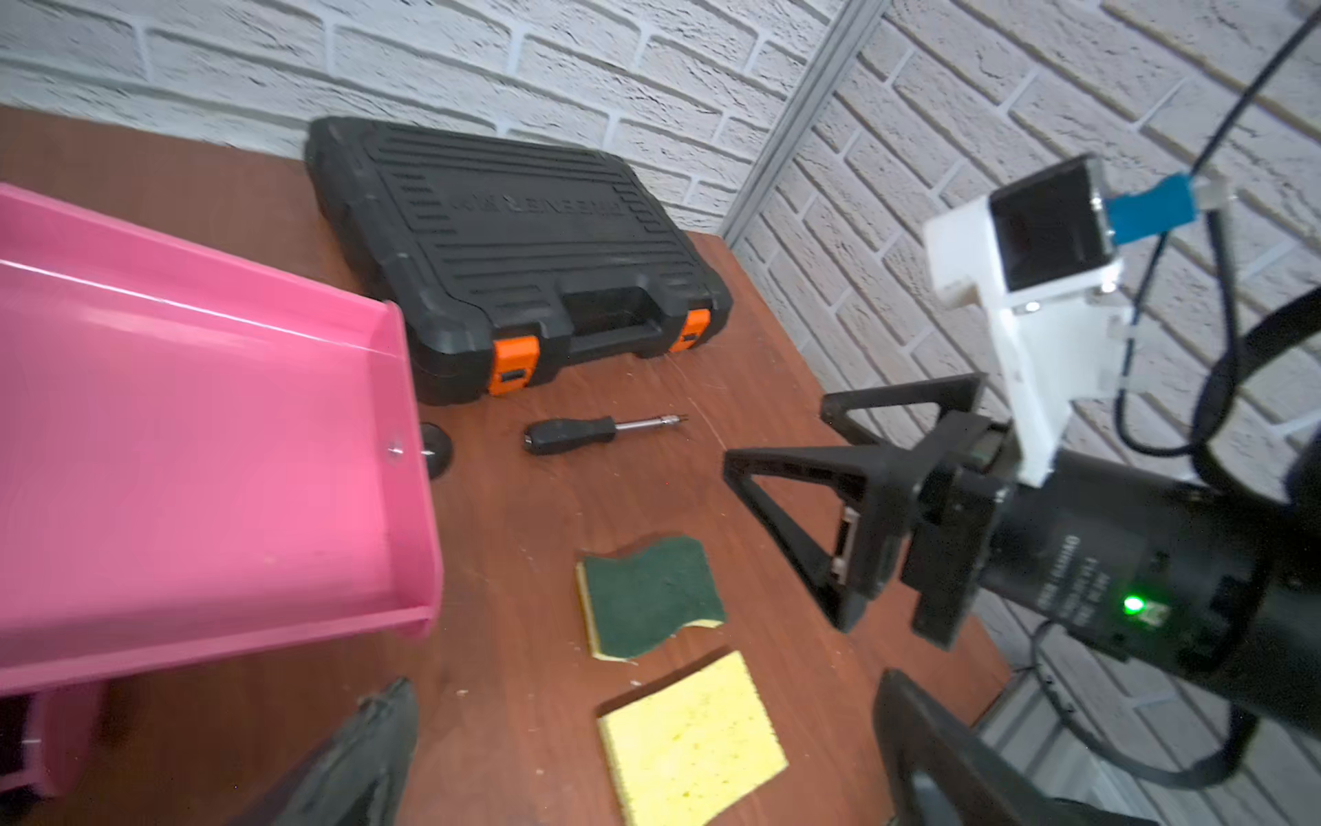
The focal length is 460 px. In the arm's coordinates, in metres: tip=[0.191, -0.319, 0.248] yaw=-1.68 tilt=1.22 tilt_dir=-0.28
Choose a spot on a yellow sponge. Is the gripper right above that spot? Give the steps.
Yellow sponge: at (694, 749)
Spot straight below the gripper: (472, 792)
Gap right in the picture ≈ 0.136 m
Gap up in the picture ≈ 0.025 m
Picture right, in the arm's axes = (cos(yaw), sin(yaw)) = (cos(-1.68), sin(-1.68)) = (-0.109, -0.994)
Picture up, in the arm's axes = (-sin(yaw), cos(yaw)) = (0.994, -0.109)
Move = gap right * picture right + gap up * picture up = 0.136 * (-0.109, -0.994) + 0.025 * (0.994, -0.109) = (0.010, -0.138) m
Target = tip + move = (0.191, -0.319) + (0.010, -0.138) = (0.201, -0.457) m
Distance to move = sqrt(0.010^2 + (-0.138)^2) = 0.138 m
Lined up (within 0.02 m)? 0.138 >= 0.02, so no
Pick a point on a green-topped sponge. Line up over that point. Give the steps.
Green-topped sponge: at (649, 592)
Spot straight below the gripper: (472, 792)
Gap right in the picture ≈ 0.098 m
Gap up in the picture ≈ 0.115 m
Picture right, in the arm's axes = (cos(yaw), sin(yaw)) = (cos(-1.68), sin(-1.68)) = (-0.109, -0.994)
Picture up, in the arm's axes = (-sin(yaw), cos(yaw)) = (0.994, -0.109)
Move = gap right * picture right + gap up * picture up = 0.098 * (-0.109, -0.994) + 0.115 * (0.994, -0.109) = (0.104, -0.110) m
Target = tip + move = (0.191, -0.319) + (0.104, -0.110) = (0.295, -0.429) m
Distance to move = sqrt(0.104^2 + (-0.110)^2) = 0.151 m
Lined up before the move (within 0.02 m)? 0.151 >= 0.02, so no
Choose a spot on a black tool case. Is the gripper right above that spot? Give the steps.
Black tool case: at (534, 265)
Spot straight below the gripper: (472, 792)
Gap right in the picture ≈ -0.044 m, ignoring height (the point only appears right of the landing spot because of the viewpoint)
Gap up in the picture ≈ 0.347 m
Picture right, in the arm's axes = (cos(yaw), sin(yaw)) = (cos(-1.68), sin(-1.68)) = (-0.109, -0.994)
Picture up, in the arm's axes = (-sin(yaw), cos(yaw)) = (0.994, -0.109)
Move = gap right * picture right + gap up * picture up = -0.044 * (-0.109, -0.994) + 0.347 * (0.994, -0.109) = (0.350, 0.006) m
Target = tip + move = (0.191, -0.319) + (0.350, 0.006) = (0.541, -0.313) m
Distance to move = sqrt(0.350^2 + 0.006^2) = 0.350 m
Lined up (within 0.02 m)? 0.350 >= 0.02, so no
